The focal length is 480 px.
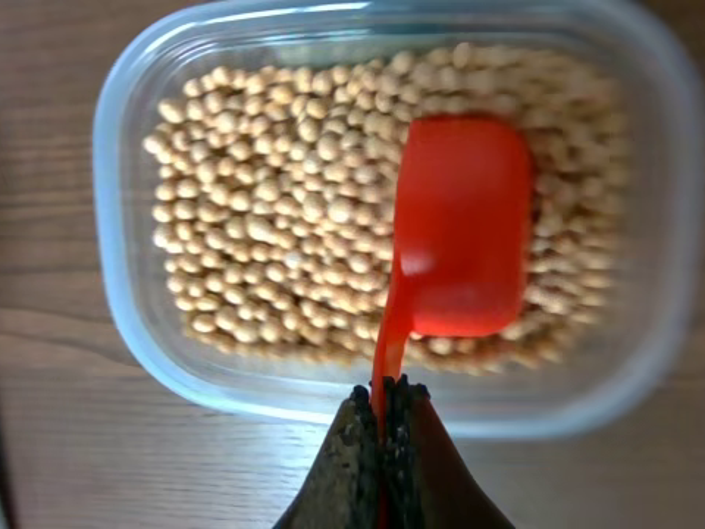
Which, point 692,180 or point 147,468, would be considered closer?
point 692,180

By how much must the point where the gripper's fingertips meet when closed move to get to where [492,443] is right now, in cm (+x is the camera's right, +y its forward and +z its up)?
(5.9, 11.3, -4.5)

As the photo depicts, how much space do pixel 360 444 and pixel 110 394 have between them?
0.21m

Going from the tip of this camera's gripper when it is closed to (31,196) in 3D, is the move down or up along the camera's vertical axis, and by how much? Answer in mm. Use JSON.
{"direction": "up", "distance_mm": 67}

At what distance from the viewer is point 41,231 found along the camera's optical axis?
0.23 meters

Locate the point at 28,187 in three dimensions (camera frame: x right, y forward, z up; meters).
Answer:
(-0.153, 0.229, 0.037)

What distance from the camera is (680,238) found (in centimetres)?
17.9

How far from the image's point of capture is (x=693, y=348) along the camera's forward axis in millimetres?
186

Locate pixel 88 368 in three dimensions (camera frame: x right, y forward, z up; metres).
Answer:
(-0.131, 0.241, -0.051)

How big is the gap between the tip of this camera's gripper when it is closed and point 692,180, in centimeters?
16.4

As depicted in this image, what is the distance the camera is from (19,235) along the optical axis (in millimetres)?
234

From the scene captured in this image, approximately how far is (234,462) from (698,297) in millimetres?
218

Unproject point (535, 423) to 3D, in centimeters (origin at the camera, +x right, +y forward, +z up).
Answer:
(7.9, 20.2, -6.9)

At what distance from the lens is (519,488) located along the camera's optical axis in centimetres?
21.0

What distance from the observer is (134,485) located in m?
0.25

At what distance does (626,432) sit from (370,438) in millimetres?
168

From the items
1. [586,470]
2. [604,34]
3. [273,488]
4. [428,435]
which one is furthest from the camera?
[273,488]

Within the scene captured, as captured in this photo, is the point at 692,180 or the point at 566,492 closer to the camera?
the point at 692,180

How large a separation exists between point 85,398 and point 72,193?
4.05 inches

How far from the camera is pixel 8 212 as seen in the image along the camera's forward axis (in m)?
0.23

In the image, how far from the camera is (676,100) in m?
0.17

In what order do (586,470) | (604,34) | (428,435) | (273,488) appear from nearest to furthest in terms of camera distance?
(428,435) < (604,34) < (586,470) < (273,488)

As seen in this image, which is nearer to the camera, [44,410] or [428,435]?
[428,435]

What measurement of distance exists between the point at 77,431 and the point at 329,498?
0.781 ft

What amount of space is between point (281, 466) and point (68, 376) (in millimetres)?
117

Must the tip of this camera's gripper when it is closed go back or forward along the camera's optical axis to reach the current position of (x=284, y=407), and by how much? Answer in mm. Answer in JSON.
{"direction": "forward", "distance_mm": 129}

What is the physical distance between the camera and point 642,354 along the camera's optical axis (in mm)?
189
